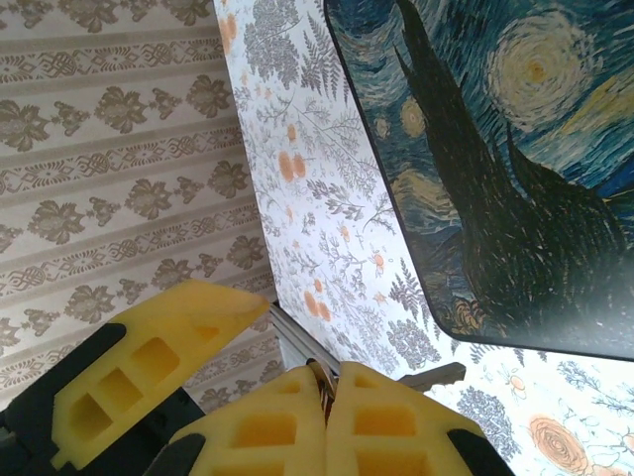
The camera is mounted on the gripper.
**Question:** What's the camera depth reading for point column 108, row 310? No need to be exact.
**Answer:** 0.64 m.

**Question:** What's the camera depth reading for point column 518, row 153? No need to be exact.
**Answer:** 0.12 m.

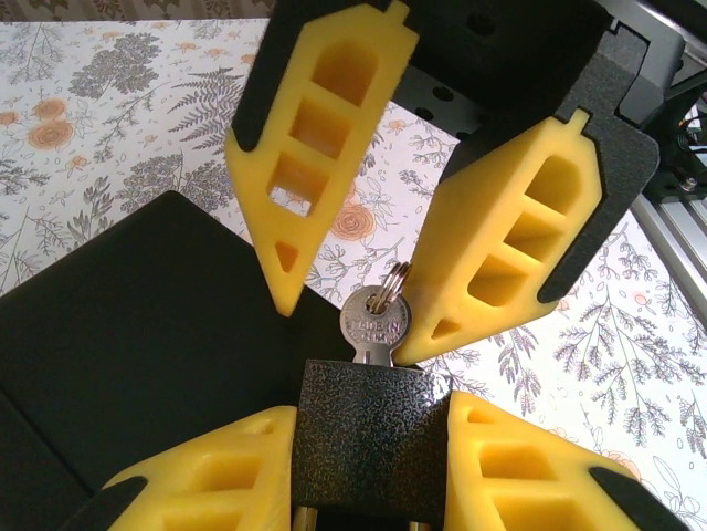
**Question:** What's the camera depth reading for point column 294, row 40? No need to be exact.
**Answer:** 0.08 m.

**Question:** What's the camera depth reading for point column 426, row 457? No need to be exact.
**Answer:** 0.08 m.

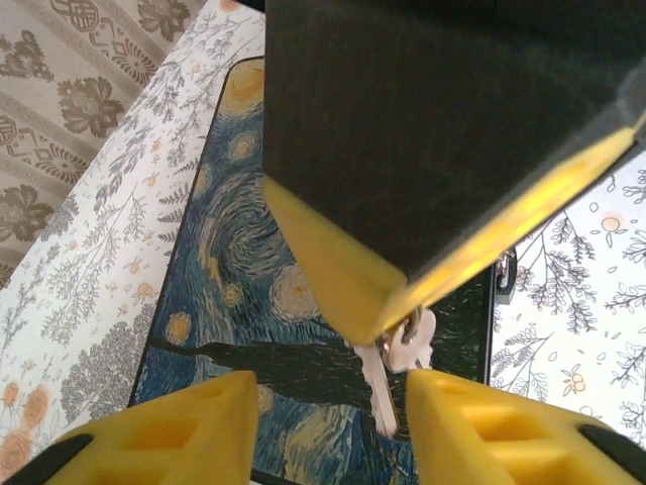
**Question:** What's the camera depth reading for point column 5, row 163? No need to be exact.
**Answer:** 0.39 m.

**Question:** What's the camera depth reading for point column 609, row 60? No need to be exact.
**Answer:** 0.04 m.

